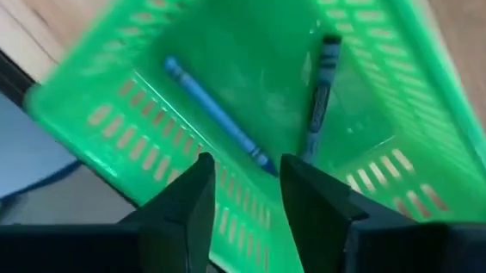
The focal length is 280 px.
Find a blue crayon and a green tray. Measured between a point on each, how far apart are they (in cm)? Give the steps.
Blue crayon: at (220, 122), depth ~ 15.5 cm
Green tray: at (203, 66), depth ~ 14.3 cm
Difference in the image plane ~ 3.0 cm
Depth difference = 15.5 - 14.3 = 1.2 cm
Distance = sqrt(difference in the image plane**2 + depth difference**2) = sqrt(3.0**2 + 1.2**2) = 3.2 cm
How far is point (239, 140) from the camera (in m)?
0.160
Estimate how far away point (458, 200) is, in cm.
11.5
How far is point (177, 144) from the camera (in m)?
0.145
